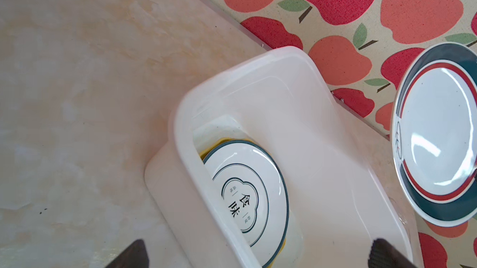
> Going by the photo, to move the white plastic bin at (268, 101) to where the plate at (446, 123) is, would you go right or left?
right
> What depth direction, closer to the camera or farther from it, takes the white plastic bin at (268, 101) to the plate at (446, 123)?
closer
